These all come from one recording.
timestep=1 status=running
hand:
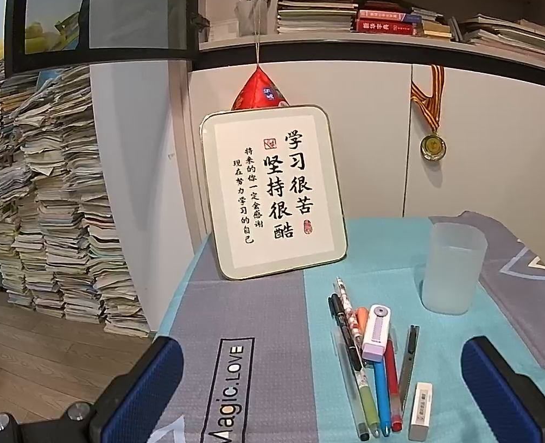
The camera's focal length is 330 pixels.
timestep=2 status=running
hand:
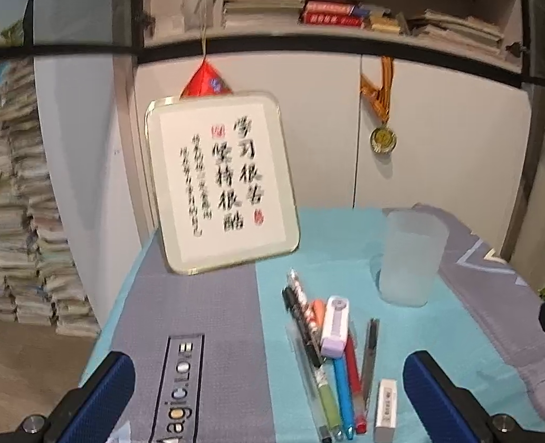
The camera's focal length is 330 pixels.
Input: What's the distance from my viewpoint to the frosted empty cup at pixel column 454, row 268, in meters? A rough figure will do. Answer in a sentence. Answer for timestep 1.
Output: Along the camera's viewing axis, the frosted empty cup at pixel column 454, row 268 is 0.33 m out.
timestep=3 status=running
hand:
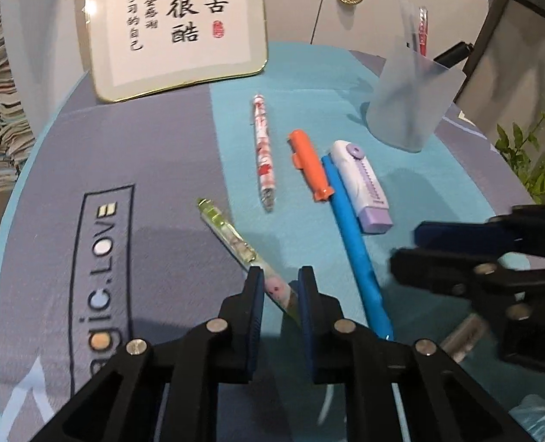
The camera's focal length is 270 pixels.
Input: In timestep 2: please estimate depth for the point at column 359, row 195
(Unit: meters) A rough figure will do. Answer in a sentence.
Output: The distance between the lens and the point at column 359, row 195 is 0.80 m.
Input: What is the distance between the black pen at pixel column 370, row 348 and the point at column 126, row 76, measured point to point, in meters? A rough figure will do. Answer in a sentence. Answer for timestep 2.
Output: A string stretched from the black pen at pixel column 370, row 348 to the point at column 126, row 76 would measure 0.72 m.
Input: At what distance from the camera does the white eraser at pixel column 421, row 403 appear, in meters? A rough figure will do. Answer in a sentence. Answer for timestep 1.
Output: Judging by eye, the white eraser at pixel column 421, row 403 is 0.24 m from the camera.
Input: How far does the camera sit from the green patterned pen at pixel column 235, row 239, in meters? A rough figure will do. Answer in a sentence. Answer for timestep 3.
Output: Seen from the camera, the green patterned pen at pixel column 235, row 239 lies at a depth of 0.14 m.
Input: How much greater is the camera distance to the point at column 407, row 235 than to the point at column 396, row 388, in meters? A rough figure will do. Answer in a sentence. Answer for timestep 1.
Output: The point at column 407, row 235 is more remote from the camera than the point at column 396, row 388 by 0.29 m.
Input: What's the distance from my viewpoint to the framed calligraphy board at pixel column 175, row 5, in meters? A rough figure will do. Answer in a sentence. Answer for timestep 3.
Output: The camera is separated from the framed calligraphy board at pixel column 175, row 5 by 0.18 m.
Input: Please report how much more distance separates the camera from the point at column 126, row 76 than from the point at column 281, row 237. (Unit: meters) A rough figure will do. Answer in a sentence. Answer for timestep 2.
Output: From the camera, the point at column 126, row 76 is more distant than the point at column 281, row 237 by 0.18 m.
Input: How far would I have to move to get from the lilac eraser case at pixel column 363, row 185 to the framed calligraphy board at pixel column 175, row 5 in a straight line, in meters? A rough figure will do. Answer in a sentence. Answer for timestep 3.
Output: The straight-line distance between the lilac eraser case at pixel column 363, row 185 and the framed calligraphy board at pixel column 175, row 5 is 0.25 m.
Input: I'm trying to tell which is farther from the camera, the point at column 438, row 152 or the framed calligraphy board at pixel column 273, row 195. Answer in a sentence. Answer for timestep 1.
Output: Of the point at column 438, row 152 and the framed calligraphy board at pixel column 273, row 195, the camera is farther from the point at column 438, row 152.
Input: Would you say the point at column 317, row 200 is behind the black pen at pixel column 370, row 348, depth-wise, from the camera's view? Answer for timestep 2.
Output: Yes
